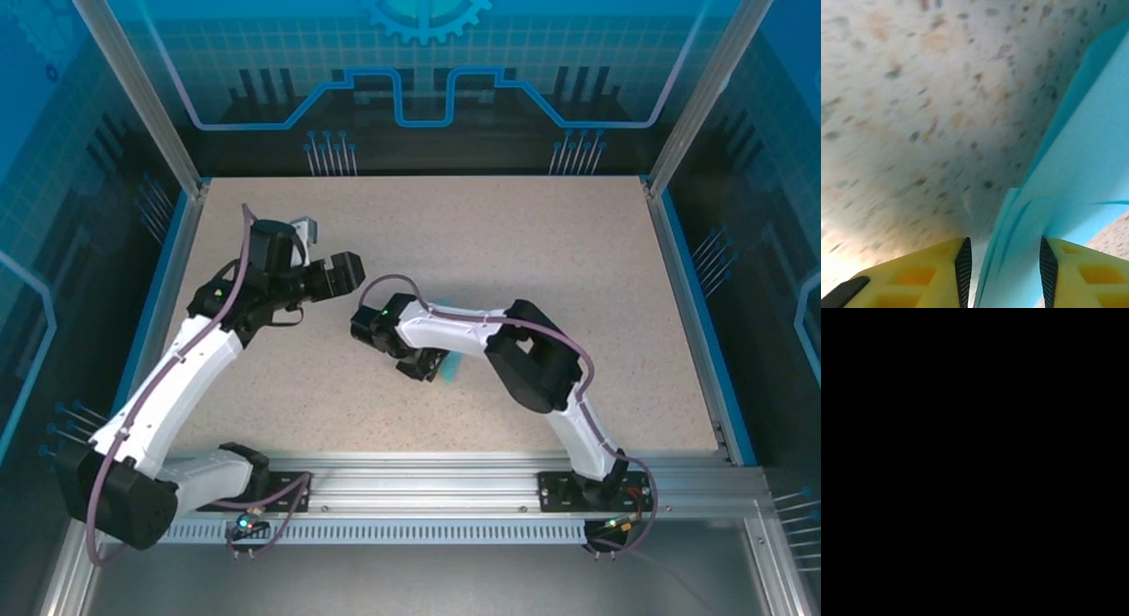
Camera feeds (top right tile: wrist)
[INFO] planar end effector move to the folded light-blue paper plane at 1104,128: 4 centimetres right, then 4 centimetres up
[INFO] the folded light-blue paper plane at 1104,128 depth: 9 centimetres
